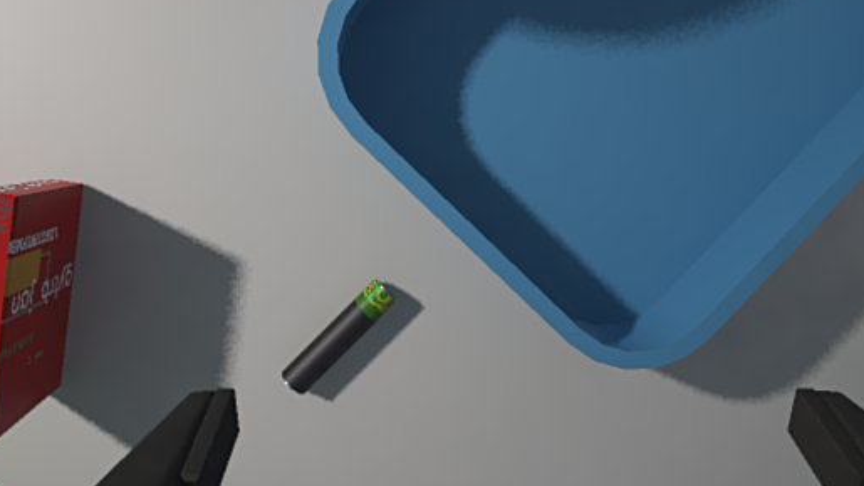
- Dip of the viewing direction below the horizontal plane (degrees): 80
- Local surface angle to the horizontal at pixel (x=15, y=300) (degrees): 90
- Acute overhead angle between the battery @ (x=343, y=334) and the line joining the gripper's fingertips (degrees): 45
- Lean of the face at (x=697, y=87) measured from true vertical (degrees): 90
